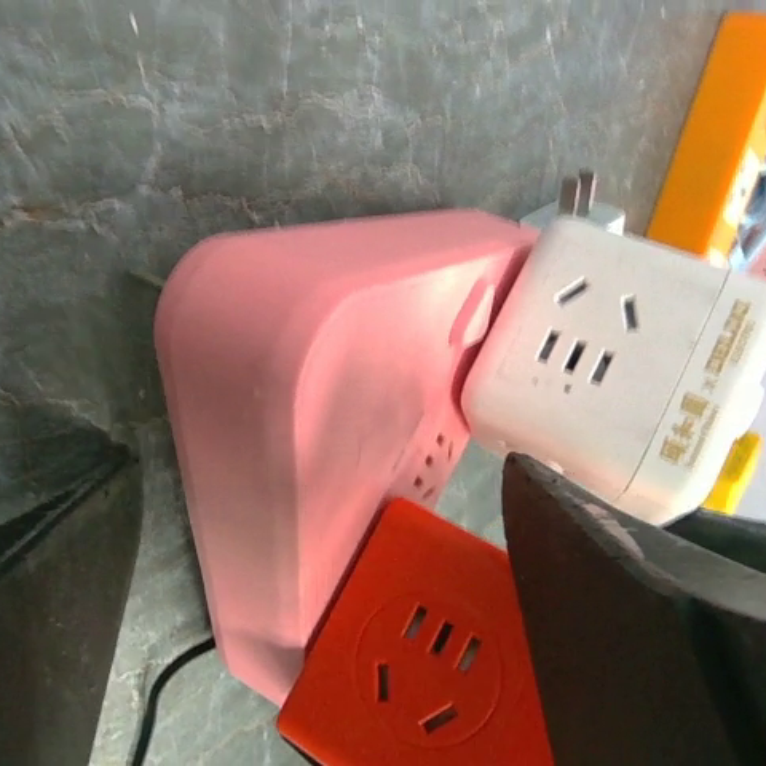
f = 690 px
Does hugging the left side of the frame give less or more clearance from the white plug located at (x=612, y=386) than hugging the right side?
more
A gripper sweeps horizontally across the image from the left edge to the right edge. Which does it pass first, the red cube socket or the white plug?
the red cube socket
